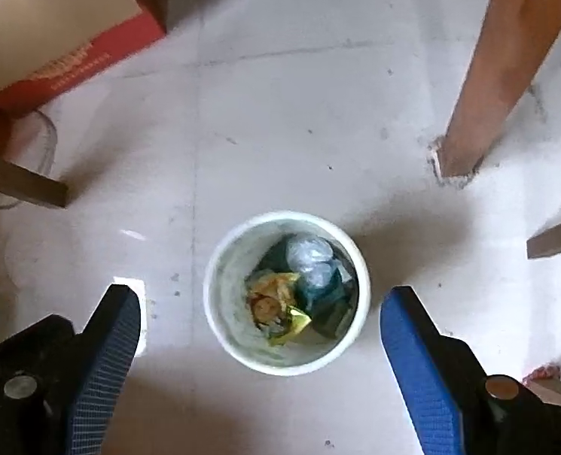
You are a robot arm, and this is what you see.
hey which is further back, the spot at (285, 344) or the spot at (118, 89)
The spot at (118, 89).
the depth at the spot at (196, 31)?
78.3 cm.
Pick the nearer of the spot at (281, 295) and the spot at (486, 92).
The spot at (486, 92).
